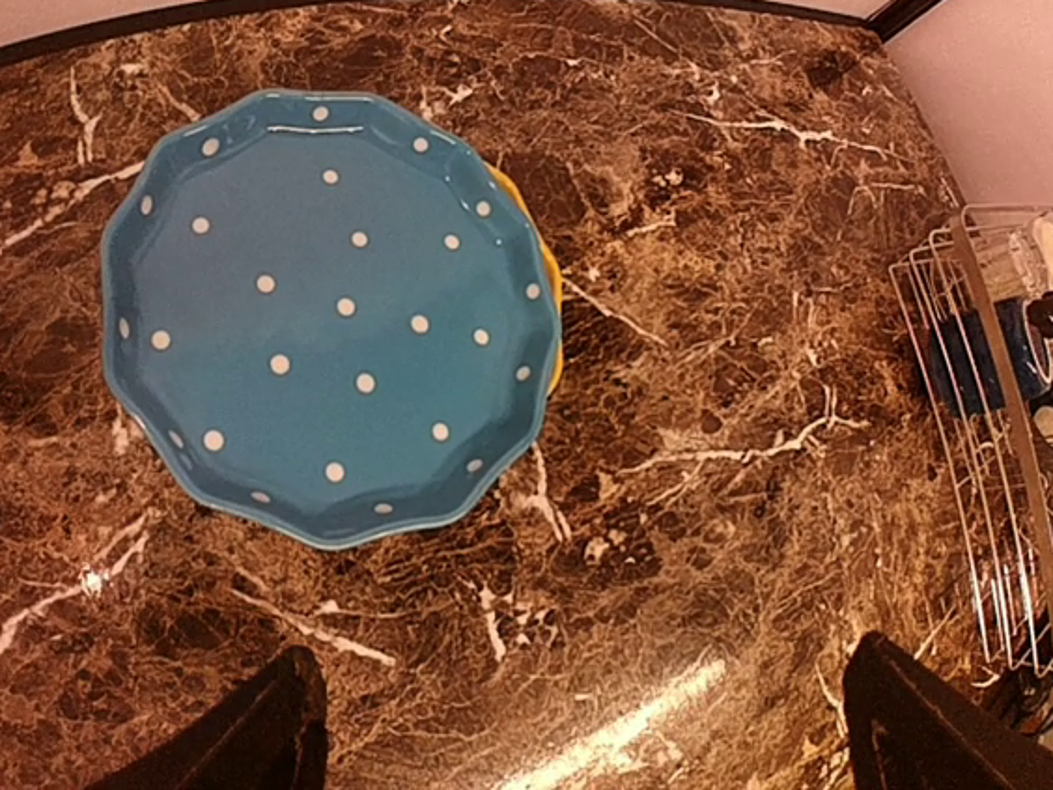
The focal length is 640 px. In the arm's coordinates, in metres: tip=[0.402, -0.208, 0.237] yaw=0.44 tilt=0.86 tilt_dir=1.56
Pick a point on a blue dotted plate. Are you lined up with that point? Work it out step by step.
Blue dotted plate: at (333, 318)
Going straight down, the gripper lands at: (374, 596)
Offset right in the image ≈ -0.034 m
Offset up in the image ≈ 0.113 m
Image right, in the arm's axes = (cos(yaw), sin(yaw)) = (cos(0.44), sin(0.44)) = (0.905, 0.426)
Image up, in the arm's axes = (-sin(yaw), cos(yaw)) = (-0.426, 0.905)
Move = offset right · image right + offset up · image up = -0.034 · (0.905, 0.426) + 0.113 · (-0.426, 0.905) = (-0.079, 0.088) m
New position = tip + move = (0.402, -0.208) + (-0.079, 0.088) = (0.323, -0.120) m
Distance to move = √((-0.079)² + 0.088²) = 0.118 m
Lined up (within 0.02 m)? 0.118 ≥ 0.02, so no
